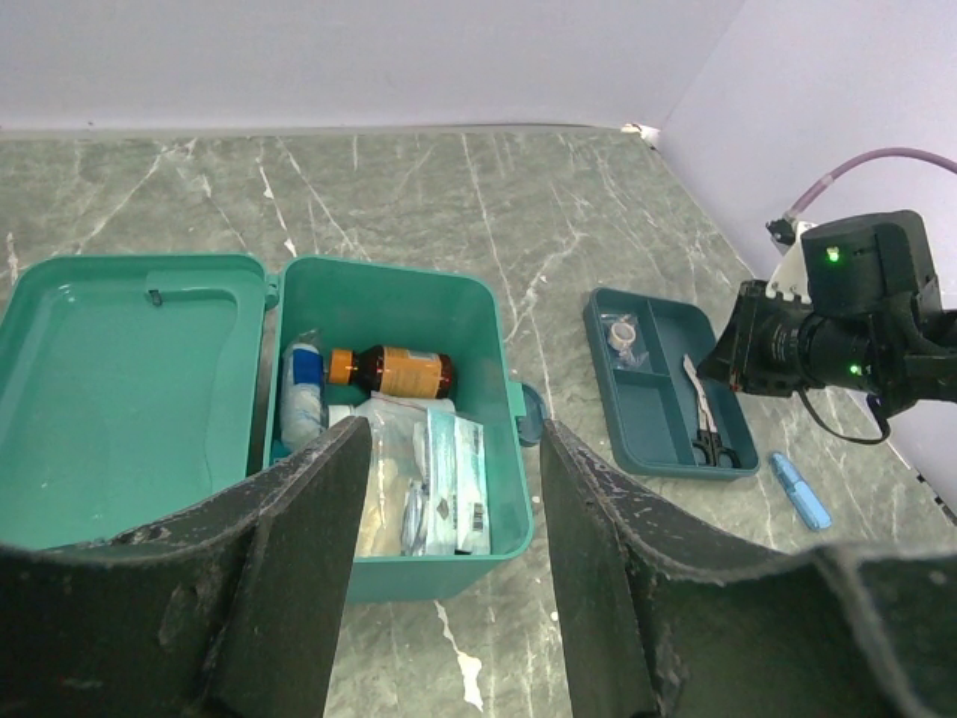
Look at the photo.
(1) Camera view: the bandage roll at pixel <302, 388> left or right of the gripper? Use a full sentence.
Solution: Aligning the TCP with the bandage roll at pixel <302, 388> requires a shift to the left.
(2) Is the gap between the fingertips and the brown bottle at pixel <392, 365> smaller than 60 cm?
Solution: yes
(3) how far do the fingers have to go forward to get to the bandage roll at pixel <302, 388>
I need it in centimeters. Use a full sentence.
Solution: Only counting the approach direction, the bandage roll at pixel <302, 388> is forward of the fingertip plane by 18.3 cm.
